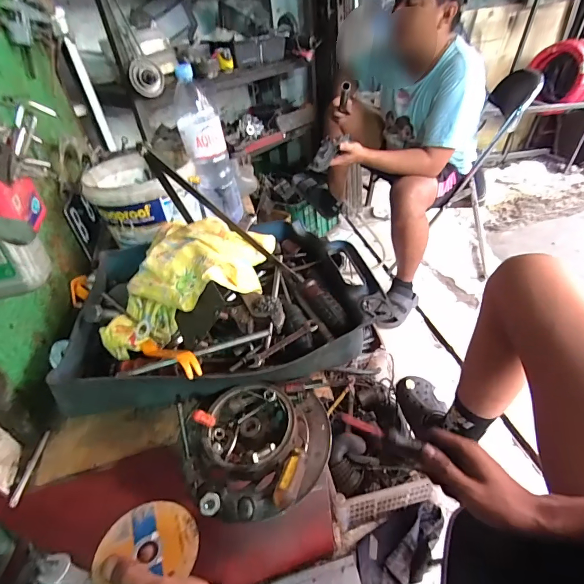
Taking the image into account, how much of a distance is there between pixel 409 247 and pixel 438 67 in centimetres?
60.7

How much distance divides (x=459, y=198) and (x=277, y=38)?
111.9 centimetres

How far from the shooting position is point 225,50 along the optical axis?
1605mm

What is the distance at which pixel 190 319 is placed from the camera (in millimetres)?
503

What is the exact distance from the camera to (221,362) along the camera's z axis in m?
0.55

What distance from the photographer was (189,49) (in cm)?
157.0

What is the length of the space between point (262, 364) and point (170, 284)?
17.4 centimetres

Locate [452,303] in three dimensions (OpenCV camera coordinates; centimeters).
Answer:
(75.7, 5.2, 168.2)

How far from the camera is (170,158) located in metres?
0.81

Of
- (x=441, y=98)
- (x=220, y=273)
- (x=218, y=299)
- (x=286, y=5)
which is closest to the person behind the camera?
(x=218, y=299)

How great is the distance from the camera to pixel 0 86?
62.7 cm

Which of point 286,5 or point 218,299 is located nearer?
point 218,299

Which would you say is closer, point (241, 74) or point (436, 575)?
point (436, 575)

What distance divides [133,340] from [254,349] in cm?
17.3

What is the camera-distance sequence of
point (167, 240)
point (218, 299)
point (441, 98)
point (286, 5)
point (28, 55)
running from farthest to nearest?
1. point (286, 5)
2. point (441, 98)
3. point (28, 55)
4. point (167, 240)
5. point (218, 299)

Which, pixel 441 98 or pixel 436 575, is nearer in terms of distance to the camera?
pixel 436 575

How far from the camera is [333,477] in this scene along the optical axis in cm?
85.8

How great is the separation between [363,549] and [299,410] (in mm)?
625

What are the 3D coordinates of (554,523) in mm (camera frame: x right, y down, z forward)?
(263, 232, 354)

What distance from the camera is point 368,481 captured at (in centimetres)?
90.9

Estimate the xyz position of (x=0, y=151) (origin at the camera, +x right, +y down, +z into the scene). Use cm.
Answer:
(-32.0, -15.5, 41.8)

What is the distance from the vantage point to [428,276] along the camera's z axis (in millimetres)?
1819

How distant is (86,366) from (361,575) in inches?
29.45
